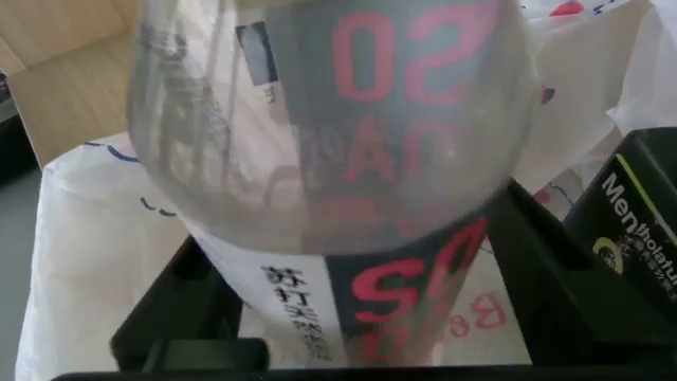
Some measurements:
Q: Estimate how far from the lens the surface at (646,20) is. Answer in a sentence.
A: The depth of the surface at (646,20) is 16.1 cm.
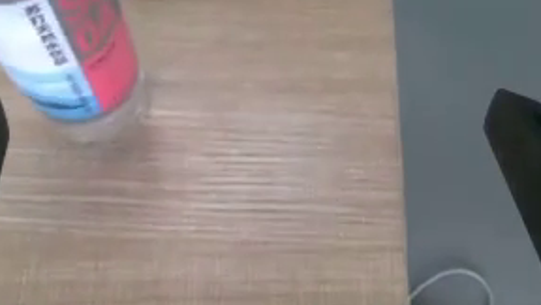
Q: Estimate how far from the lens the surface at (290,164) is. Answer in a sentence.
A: The depth of the surface at (290,164) is 33.3 cm.
